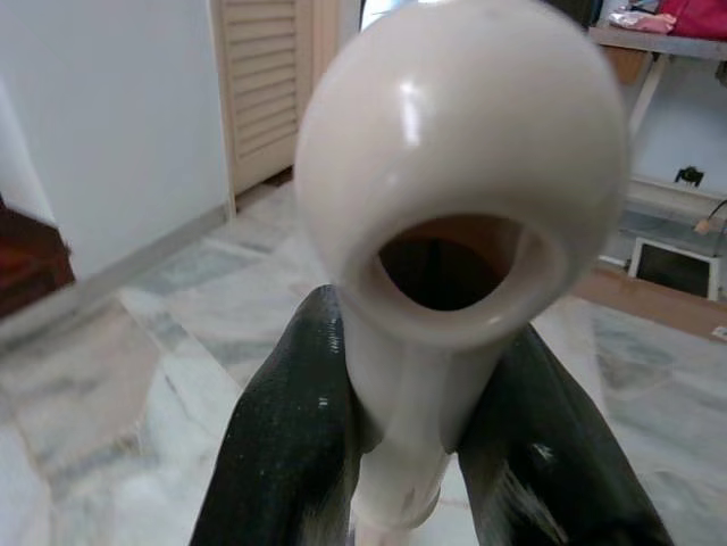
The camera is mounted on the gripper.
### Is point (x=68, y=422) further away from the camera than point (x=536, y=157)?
Yes.

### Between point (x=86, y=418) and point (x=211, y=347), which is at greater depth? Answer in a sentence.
I think point (x=211, y=347).

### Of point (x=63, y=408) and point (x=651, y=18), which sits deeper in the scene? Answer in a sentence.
Point (x=651, y=18) is further away.

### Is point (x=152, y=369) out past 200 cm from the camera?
No.

